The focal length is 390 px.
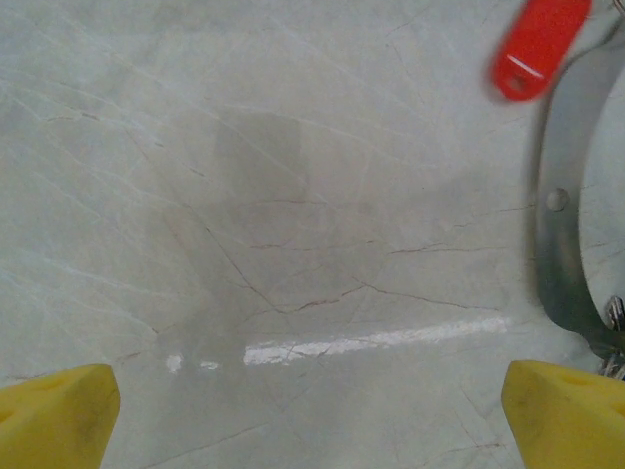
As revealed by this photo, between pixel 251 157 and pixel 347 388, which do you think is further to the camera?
pixel 347 388

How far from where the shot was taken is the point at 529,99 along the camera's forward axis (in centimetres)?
14.7

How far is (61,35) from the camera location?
123 millimetres

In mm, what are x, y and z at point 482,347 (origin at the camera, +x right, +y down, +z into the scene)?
(73, 48, 168)

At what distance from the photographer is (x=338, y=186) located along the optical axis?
0.476 feet

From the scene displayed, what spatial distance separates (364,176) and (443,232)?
0.128 feet

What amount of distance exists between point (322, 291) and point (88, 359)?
0.303 feet

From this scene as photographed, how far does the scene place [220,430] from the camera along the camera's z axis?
0.524 ft

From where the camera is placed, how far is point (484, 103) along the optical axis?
0.146 metres

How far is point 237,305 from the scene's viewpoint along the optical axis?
15.0cm

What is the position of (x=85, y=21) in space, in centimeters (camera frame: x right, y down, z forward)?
(-7.2, -6.8, 12.3)

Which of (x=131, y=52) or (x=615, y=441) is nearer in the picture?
(x=615, y=441)

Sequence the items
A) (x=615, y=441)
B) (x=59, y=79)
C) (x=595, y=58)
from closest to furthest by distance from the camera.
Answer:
(x=615, y=441) < (x=59, y=79) < (x=595, y=58)

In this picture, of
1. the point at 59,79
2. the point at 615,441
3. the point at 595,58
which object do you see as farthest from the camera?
the point at 595,58

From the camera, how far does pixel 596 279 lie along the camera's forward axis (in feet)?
0.551

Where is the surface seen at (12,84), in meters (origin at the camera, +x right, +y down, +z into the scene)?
(-0.097, -0.048, 0.124)

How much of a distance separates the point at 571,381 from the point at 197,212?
0.386ft

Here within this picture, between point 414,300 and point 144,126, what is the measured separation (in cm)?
12.0

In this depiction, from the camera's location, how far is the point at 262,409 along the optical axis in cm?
16.0

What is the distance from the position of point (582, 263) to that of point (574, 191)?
0.031 m

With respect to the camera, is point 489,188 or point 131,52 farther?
point 489,188

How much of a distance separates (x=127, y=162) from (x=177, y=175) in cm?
1.7

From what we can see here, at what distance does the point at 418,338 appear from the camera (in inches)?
6.41
